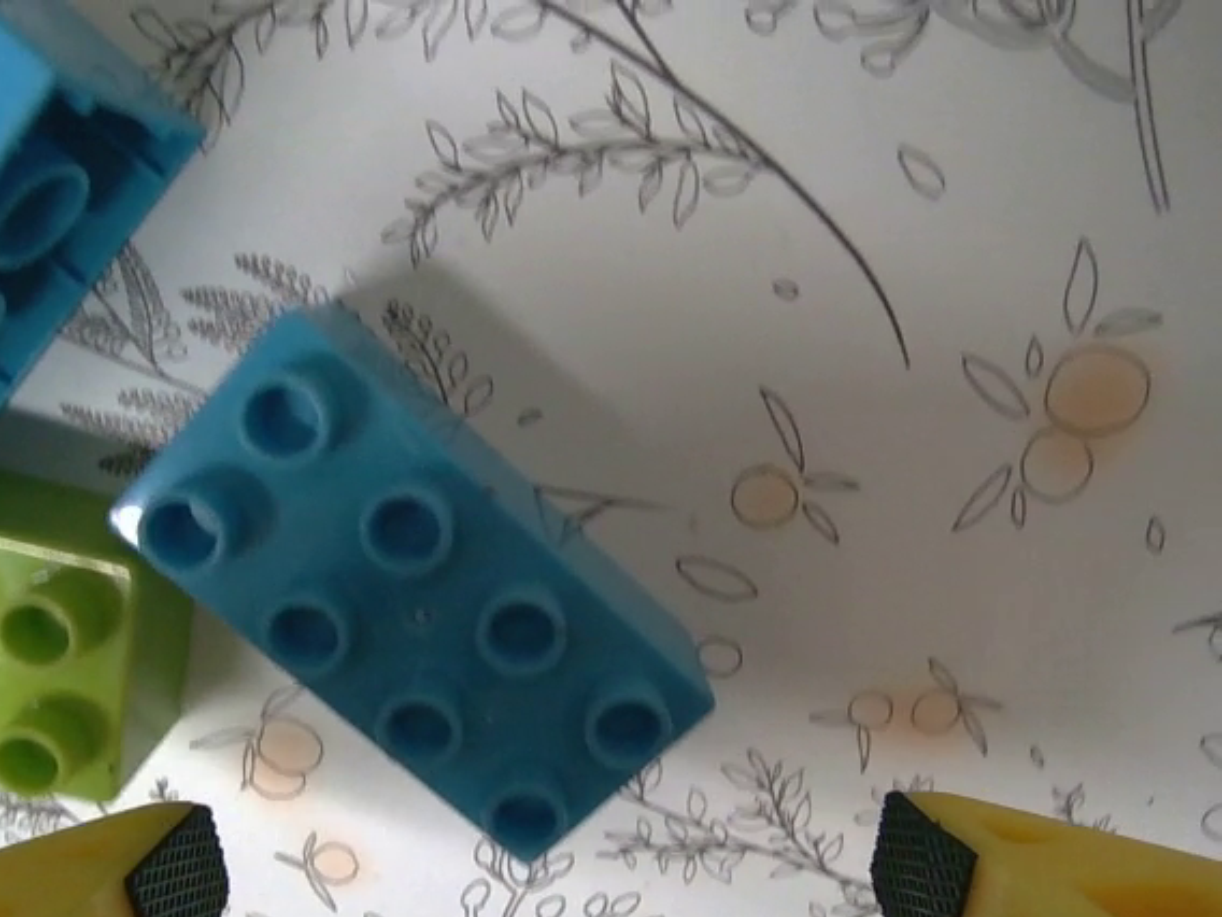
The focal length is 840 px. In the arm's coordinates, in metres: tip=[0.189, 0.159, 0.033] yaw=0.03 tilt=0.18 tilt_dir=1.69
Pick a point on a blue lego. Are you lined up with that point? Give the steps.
Blue lego: at (325, 506)
Where the gripper would land: (550, 830)
Error right in the image ≈ -0.023 m
Error up in the image ≈ 0.037 m
Image right, in the arm's axes = (cos(yaw), sin(yaw)) = (cos(0.03), sin(0.03)) = (1.000, 0.030)
Image up, in the arm's axes = (-sin(yaw), cos(yaw)) = (-0.030, 1.000)
Move = error right * image right + error up * image up = -0.023 * (1.000, 0.030) + 0.037 * (-0.030, 1.000) = (-0.024, 0.036) m
New position = tip + move = (0.189, 0.159) + (-0.024, 0.036) = (0.165, 0.195) m
Length of the move = sqrt((-0.024)^2 + 0.036^2) = 0.043 m
Lined up (within 0.02 m)? 0.043 >= 0.02, so no
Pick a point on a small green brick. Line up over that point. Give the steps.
Small green brick: at (20, 651)
Where the gripper would land: (550, 830)
Error right in the image ≈ -0.056 m
Error up in the image ≈ 0.022 m
Image right, in the arm's axes = (cos(yaw), sin(yaw)) = (cos(0.03), sin(0.03)) = (1.000, 0.030)
Image up, in the arm's axes = (-sin(yaw), cos(yaw)) = (-0.030, 1.000)
Move = error right * image right + error up * image up = -0.056 * (1.000, 0.030) + 0.022 * (-0.030, 1.000) = (-0.057, 0.020) m
New position = tip + move = (0.189, 0.159) + (-0.057, 0.020) = (0.132, 0.179) m
Length of the move = sqrt((-0.057)^2 + 0.020^2) = 0.060 m
Lined up to begin with (within 0.02 m)? 0.060 >= 0.02, so no
